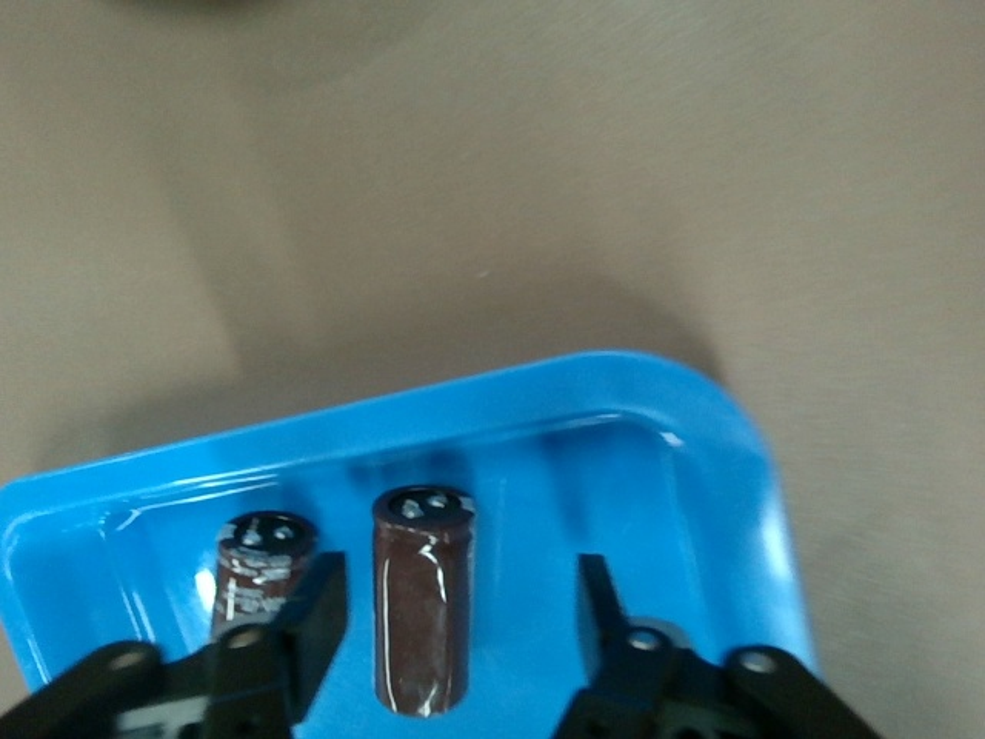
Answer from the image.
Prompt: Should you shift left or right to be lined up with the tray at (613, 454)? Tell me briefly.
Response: Right for the tray at (613, 454).

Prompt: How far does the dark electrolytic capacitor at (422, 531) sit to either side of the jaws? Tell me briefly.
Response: From here, 0.9 cm to the left.

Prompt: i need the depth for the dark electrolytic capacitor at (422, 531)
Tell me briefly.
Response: About 15.5 cm from the camera.

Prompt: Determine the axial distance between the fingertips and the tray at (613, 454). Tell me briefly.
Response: Approx. 0.5 cm.

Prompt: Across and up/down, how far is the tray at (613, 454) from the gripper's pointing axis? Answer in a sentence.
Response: You'd move 4.3 cm to the right and 4.0 cm up.

